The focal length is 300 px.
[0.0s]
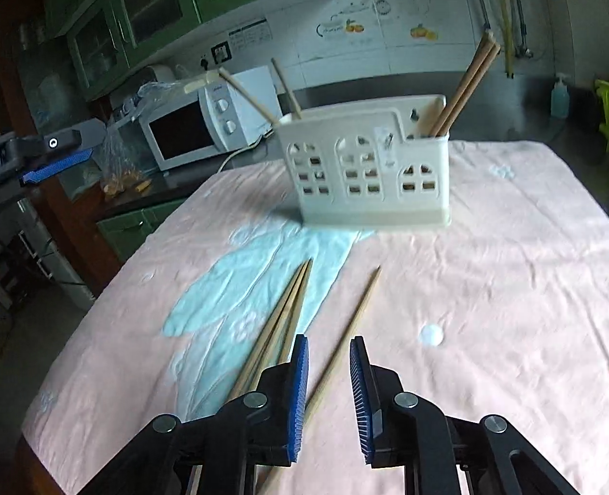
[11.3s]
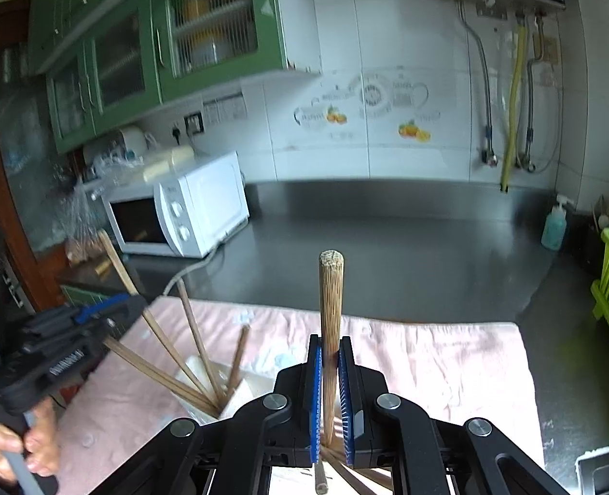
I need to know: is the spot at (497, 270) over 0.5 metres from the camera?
Yes.

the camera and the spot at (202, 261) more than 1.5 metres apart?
No.

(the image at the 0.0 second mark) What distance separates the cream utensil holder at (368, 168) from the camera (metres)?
0.309 metres.

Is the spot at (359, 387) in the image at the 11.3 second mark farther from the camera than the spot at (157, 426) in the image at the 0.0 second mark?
Yes.

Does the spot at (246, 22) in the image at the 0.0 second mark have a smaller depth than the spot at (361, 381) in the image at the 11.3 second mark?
No.

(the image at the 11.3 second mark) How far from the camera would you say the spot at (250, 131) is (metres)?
0.985 metres.

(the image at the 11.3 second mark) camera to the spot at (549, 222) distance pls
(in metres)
0.636 metres.

